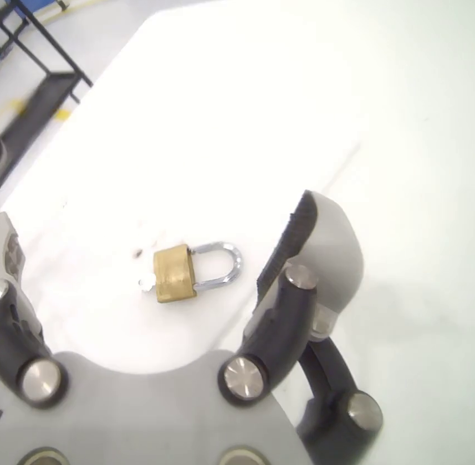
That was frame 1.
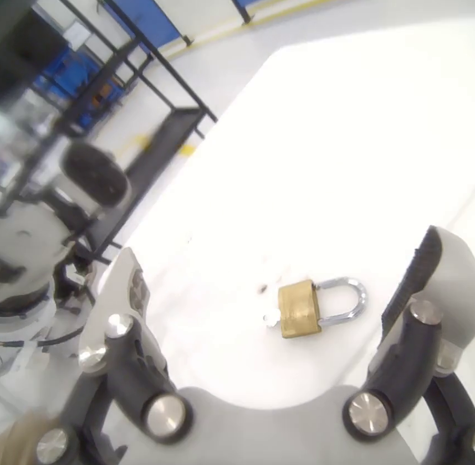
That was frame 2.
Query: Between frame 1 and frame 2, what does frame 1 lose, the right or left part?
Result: Left
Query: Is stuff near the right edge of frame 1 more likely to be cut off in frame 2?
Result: Yes
